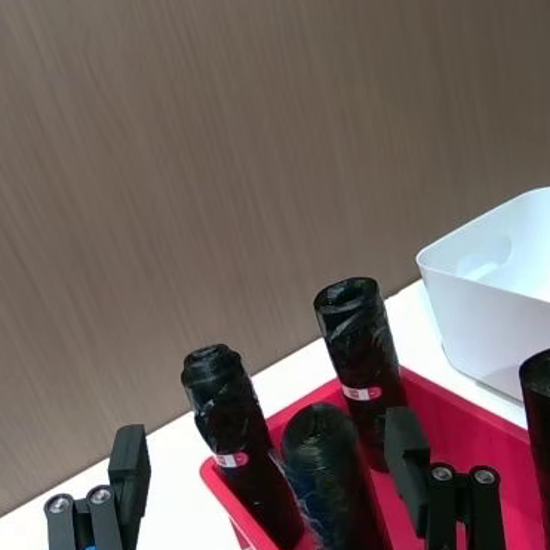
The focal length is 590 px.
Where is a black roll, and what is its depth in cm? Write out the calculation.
Location: (229, 415)
Opposite edges: (215, 460), (268, 440)
Span in the image = sqrt((268 - 215)^2 + (460 - 440)^2) = 57 px
Physical span: about 3.7 cm
Distance = focal length * physical span / span in the image = 590 * 3.7 / 57 = 38.3 cm
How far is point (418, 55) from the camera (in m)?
0.661
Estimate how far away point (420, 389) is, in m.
0.434
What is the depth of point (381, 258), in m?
0.695
